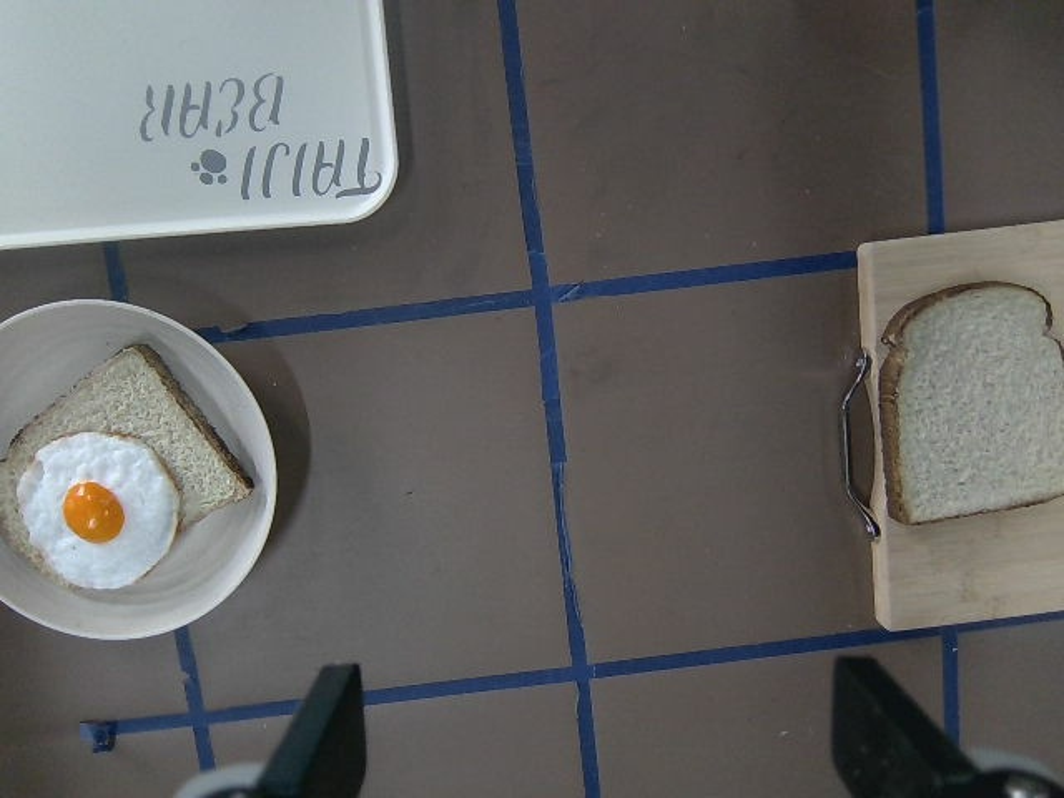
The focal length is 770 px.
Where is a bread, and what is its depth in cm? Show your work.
Location: (973, 366)
Edges: (971, 285), (971, 514)
Span in the image = 514 - 285 = 229 px
Actual span ~ 13.3 cm
Distance from the camera = focal length * actual span / span in the image = 770 * 13.3 / 229 = 44.7 cm
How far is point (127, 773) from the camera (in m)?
0.491
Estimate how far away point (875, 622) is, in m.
0.489
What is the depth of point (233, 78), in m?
0.431
